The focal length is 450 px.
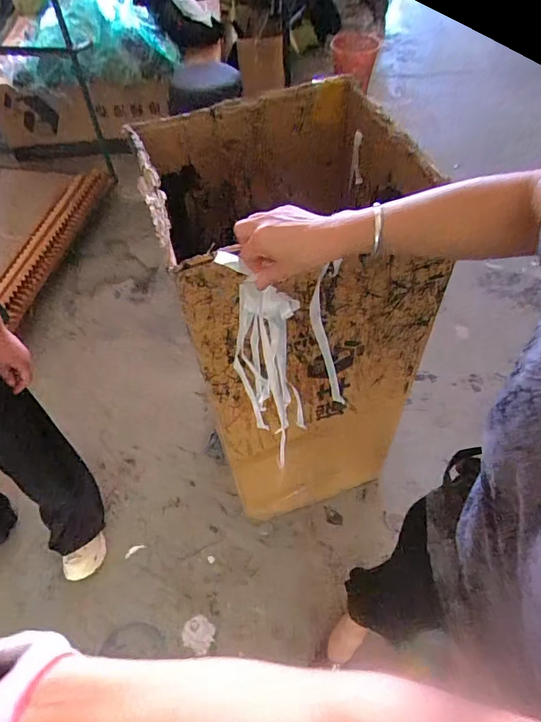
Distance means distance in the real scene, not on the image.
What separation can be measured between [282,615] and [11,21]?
2.787m

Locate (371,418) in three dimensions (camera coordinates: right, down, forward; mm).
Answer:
(234, 134, 1056)

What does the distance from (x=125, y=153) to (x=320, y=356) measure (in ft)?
6.517

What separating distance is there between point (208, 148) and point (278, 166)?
6.18 inches

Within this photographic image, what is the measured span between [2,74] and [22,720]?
251.6 centimetres

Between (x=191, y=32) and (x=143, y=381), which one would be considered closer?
(x=143, y=381)

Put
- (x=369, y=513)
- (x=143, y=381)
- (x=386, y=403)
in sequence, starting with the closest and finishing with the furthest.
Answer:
(x=386, y=403) → (x=369, y=513) → (x=143, y=381)

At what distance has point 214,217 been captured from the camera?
1034 millimetres

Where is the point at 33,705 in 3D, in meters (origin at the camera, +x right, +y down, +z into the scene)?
(-0.160, 0.234, 0.308)

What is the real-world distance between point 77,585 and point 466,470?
4.015 feet

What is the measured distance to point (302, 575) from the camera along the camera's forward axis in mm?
1261

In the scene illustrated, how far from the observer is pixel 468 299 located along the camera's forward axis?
5.192ft

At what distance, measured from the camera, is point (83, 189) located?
207.9 centimetres

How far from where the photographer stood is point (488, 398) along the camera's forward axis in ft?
5.266

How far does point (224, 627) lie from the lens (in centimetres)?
118.7

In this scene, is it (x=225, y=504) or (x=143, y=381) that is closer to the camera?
(x=225, y=504)

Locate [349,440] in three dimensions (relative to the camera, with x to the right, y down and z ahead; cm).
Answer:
(19.6, 19.7, 112.8)

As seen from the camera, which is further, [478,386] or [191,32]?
[191,32]

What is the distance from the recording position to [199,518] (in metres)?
1.356

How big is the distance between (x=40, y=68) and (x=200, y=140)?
1.579m

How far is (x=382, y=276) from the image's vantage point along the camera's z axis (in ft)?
2.253

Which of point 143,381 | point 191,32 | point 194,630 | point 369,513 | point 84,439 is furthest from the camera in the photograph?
point 191,32

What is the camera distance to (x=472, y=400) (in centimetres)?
159.0
